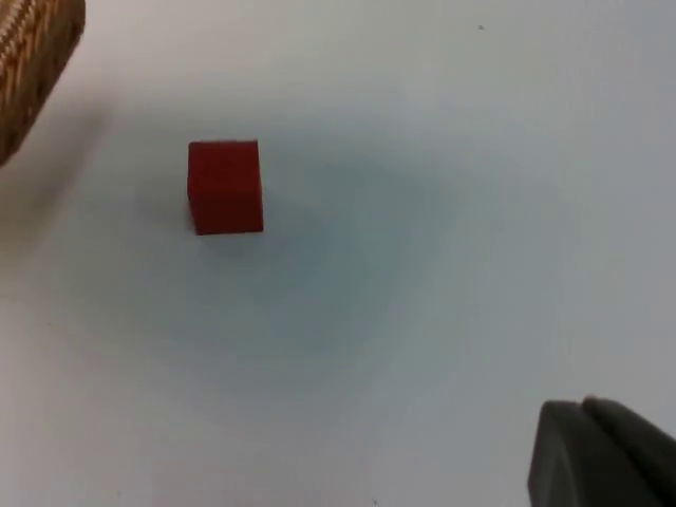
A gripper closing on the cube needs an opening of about 0.049 metres.
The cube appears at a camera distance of 0.436 metres.
